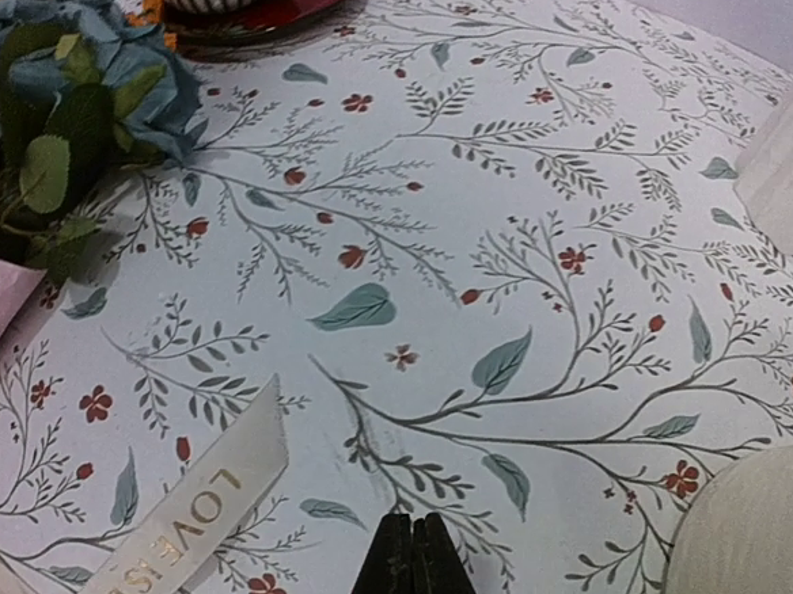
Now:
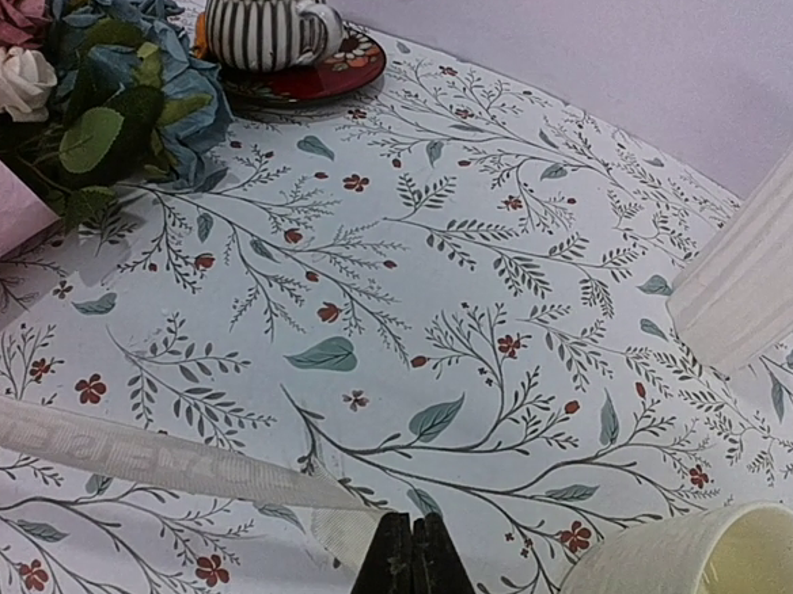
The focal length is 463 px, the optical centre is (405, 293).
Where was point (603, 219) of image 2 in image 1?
[646, 101]
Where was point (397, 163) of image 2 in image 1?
[400, 73]
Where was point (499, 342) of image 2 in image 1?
[560, 257]
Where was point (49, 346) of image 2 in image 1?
[45, 365]
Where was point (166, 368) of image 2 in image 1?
[173, 362]
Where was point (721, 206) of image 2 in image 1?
[764, 77]
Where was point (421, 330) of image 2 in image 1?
[466, 257]
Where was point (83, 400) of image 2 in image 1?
[90, 419]
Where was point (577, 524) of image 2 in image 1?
[683, 463]
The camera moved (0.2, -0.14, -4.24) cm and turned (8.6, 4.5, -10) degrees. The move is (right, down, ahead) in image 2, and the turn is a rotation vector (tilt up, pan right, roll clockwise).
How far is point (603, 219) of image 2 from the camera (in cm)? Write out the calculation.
In image 1: (646, 101)
Lens distortion: too large to triangulate
Estimated depth ≈ 31.8 cm
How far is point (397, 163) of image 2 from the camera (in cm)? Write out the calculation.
In image 1: (400, 73)
Lens distortion: too large to triangulate
Estimated depth ≈ 31.2 cm
